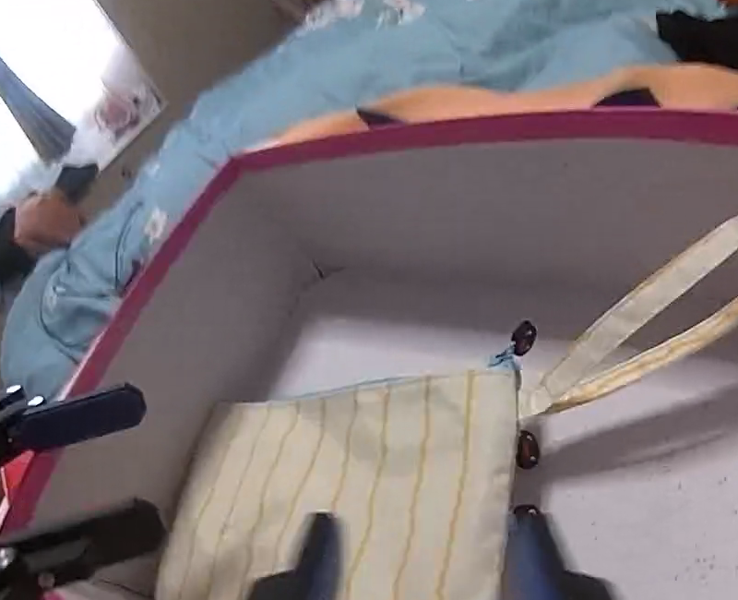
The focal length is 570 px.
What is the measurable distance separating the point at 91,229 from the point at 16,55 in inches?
63.98

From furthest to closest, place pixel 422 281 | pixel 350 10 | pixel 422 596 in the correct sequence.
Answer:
pixel 350 10 → pixel 422 281 → pixel 422 596

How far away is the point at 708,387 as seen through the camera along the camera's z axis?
0.688 ft

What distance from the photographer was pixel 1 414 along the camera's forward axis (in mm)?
198

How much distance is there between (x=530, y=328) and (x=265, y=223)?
0.596 feet

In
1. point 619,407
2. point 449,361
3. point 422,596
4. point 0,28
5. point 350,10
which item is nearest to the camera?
point 422,596

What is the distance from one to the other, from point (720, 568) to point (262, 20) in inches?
118.77

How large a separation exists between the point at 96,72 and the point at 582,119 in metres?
2.642

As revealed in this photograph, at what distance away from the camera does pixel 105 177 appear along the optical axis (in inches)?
87.73

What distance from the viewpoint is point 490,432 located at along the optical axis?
0.210m

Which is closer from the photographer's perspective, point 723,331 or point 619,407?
point 723,331

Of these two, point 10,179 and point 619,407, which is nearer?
point 619,407

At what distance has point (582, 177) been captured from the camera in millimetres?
222

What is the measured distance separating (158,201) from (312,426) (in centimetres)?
77.4

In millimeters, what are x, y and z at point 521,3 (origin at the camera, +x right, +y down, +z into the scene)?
(229, -489, 808)

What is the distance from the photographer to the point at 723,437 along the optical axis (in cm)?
19.3

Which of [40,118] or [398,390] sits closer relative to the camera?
[398,390]

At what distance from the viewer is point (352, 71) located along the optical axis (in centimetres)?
85.1

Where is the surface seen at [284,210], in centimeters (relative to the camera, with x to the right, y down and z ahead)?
(-5.2, -5.6, 34.7)

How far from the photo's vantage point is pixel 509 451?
20.1cm

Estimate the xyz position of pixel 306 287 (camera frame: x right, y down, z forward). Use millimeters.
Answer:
(-41, -9, 376)

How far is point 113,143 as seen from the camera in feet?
7.645

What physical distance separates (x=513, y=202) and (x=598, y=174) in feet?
0.154
